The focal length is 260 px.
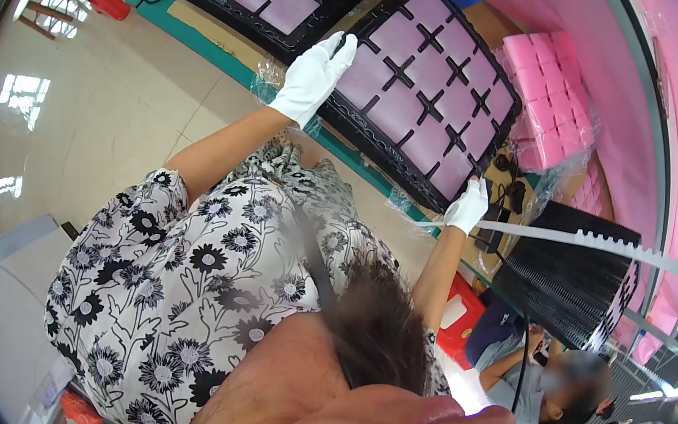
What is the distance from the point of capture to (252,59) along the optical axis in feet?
1.51

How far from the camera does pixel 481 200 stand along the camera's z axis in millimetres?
413

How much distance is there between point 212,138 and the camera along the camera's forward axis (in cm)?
29.2

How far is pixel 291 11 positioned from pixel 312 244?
0.41m

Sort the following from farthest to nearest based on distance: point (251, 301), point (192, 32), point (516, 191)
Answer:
point (516, 191) > point (192, 32) > point (251, 301)

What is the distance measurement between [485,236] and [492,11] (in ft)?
2.33

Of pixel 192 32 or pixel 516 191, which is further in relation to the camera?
pixel 516 191

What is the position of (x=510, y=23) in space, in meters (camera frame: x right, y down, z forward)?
(0.556, -0.606, 0.534)

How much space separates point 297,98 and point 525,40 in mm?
613

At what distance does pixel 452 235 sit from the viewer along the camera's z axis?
0.41 m

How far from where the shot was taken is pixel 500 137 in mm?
474

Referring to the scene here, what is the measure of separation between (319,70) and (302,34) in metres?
0.15

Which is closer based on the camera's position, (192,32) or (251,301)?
(251,301)

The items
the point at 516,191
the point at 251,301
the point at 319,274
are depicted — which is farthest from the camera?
the point at 516,191

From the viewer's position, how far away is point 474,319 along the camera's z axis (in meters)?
1.22

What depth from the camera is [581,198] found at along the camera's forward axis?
0.77 meters

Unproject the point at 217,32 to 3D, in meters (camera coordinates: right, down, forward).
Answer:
(-0.274, -0.397, 0.431)

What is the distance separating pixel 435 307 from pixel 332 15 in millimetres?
545

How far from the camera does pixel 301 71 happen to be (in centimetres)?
30.5

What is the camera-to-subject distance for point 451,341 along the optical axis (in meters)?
1.20

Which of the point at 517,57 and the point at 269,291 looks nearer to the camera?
the point at 269,291

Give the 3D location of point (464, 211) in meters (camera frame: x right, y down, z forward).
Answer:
(0.215, 0.001, 0.411)

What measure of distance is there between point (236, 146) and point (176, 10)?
483 mm
